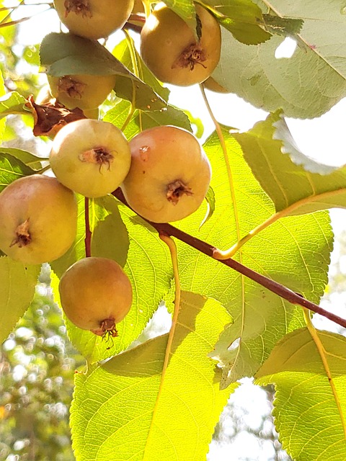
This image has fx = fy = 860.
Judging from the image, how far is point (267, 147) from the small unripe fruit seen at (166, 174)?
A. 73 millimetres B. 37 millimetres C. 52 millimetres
B
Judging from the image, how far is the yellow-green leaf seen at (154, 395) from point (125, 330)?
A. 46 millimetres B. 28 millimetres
B
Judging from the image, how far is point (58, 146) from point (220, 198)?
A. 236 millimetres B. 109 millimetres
B
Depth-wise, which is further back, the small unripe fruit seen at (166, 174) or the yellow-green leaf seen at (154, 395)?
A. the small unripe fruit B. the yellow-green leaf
B
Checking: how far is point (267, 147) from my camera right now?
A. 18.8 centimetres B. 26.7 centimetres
B
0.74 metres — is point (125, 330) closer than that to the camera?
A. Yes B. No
A
